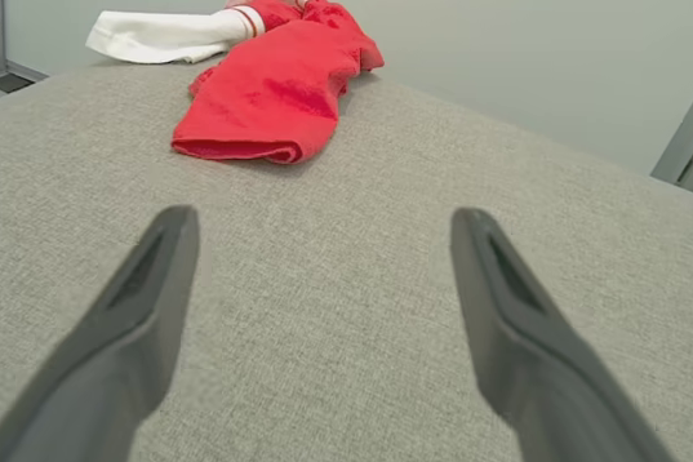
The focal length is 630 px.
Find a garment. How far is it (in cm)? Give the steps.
Location: (261, 115)
Edges: (227, 56), (332, 131)
Span in the image = sqrt((332 - 227)**2 + (131 - 56)**2) = 129 px
Physical span ~ 8.2 cm
Depth = focal length * physical span / span in the image = 630 * 8.2 / 129 = 40.0 cm
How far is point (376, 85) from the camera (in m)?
0.51
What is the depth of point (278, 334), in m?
0.26
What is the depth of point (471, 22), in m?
0.76
